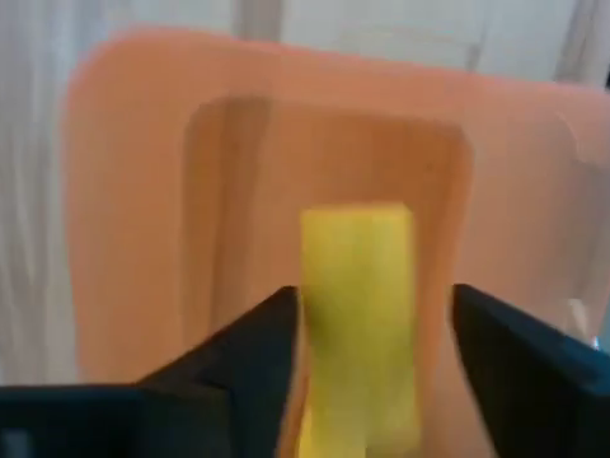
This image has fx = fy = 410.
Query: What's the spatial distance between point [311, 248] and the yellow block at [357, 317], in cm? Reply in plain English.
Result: The distance separating point [311, 248] and the yellow block at [357, 317] is roughly 1.9 centimetres.
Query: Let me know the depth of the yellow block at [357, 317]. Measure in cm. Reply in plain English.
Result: In this image, the depth of the yellow block at [357, 317] is roughly 9.5 centimetres.
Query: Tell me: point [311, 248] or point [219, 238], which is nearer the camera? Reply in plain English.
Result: Depth-wise, of point [311, 248] and point [219, 238], the nearer is point [311, 248].
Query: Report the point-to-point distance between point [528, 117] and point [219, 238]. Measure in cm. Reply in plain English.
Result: The vector from point [528, 117] to point [219, 238] has a length of 13.0 centimetres.
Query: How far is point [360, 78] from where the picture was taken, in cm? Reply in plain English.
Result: From the look of it, point [360, 78] is 14.7 centimetres from the camera.
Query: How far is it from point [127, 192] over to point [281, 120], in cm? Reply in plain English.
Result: The distance separating point [127, 192] and point [281, 120] is roughly 6.1 centimetres.
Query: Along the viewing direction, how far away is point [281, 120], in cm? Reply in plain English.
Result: In this image, the depth of point [281, 120] is roughly 14.8 centimetres.
